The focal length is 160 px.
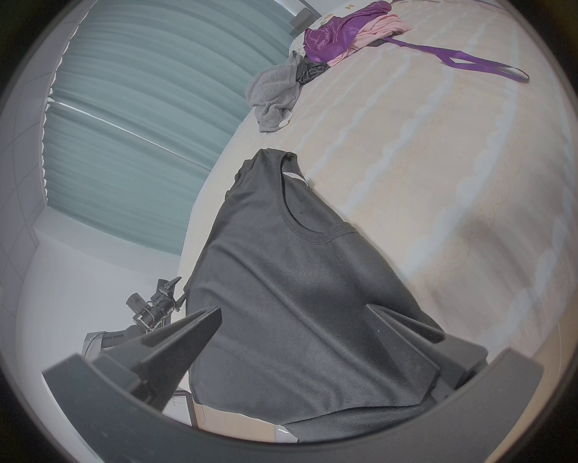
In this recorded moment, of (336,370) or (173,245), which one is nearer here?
(336,370)

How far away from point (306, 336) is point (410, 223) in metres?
0.125

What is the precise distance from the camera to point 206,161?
1435 millimetres

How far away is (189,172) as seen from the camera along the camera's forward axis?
1.468 m

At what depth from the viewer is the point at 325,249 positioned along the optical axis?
13.6 centimetres

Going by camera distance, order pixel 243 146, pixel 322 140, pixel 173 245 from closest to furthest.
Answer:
pixel 322 140 < pixel 243 146 < pixel 173 245

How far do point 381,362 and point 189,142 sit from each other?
5.992 feet

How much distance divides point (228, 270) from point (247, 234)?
0.083m

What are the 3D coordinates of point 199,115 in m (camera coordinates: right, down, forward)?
(-0.816, -1.054, 1.094)

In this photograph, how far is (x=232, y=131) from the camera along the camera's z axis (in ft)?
4.302

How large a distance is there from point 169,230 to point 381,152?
257.1 cm

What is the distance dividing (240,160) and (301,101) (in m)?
0.287

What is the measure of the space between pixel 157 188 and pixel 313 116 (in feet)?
6.580

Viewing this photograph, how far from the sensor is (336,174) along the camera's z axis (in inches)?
6.50

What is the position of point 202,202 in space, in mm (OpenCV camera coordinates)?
(-568, -190, 936)

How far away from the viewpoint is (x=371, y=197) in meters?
0.127

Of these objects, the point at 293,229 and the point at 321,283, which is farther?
the point at 293,229

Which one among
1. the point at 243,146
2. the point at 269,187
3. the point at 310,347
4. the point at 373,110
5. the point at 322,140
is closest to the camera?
the point at 310,347

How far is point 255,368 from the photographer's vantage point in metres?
0.148

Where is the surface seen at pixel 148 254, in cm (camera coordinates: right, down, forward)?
(-212.6, 34.9, 184.9)

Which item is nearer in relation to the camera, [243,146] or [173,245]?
[243,146]

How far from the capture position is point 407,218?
0.324 feet

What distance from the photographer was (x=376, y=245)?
0.369 feet
